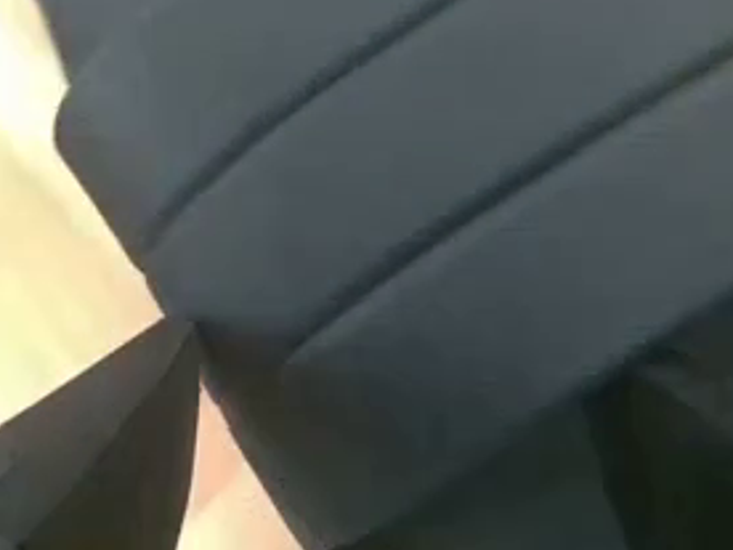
Check whether the distance from the camera to pixel 641,229 exceeds 4.3 centimeters.
yes
Tell me how far into the scene pixel 625,405 sits, measured from the camera. Use cm. Roughly is fine.
10
What's the range from the camera to pixel 686,232 in cm? Roughly is fine.
9
how far apart pixel 641,229 and pixel 277,136
Use cm. Roughly is fine.
4
What's the straight distance from pixel 147,41 over to pixel 651,405 in cm? Roughly is fine.
7
